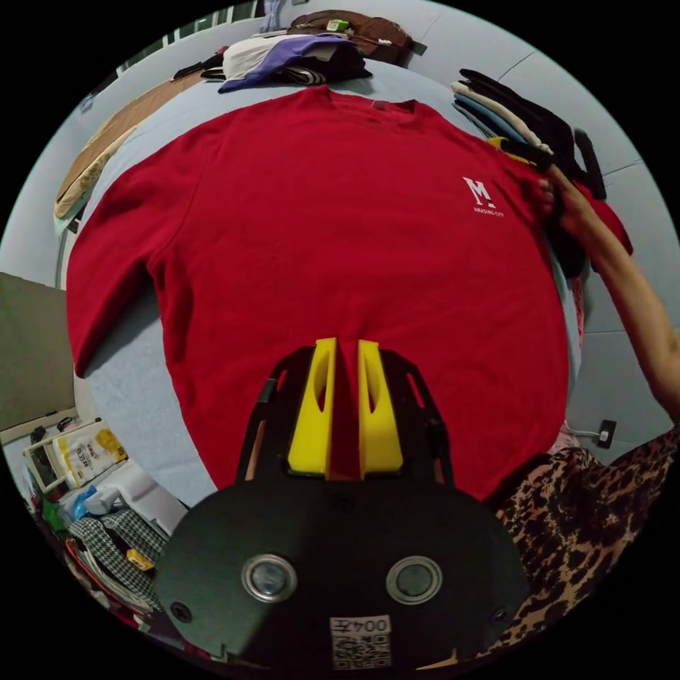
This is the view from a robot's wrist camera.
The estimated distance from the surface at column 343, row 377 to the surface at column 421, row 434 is 0.102 m.
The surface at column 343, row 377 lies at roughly 0.167 m from the camera.
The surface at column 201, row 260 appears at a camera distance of 0.142 m.
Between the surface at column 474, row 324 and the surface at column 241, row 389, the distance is 0.243 m.
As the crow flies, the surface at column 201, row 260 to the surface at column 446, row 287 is 0.241 m.
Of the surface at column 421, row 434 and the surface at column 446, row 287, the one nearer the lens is the surface at column 421, row 434.
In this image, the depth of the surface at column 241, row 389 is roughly 0.150 m.
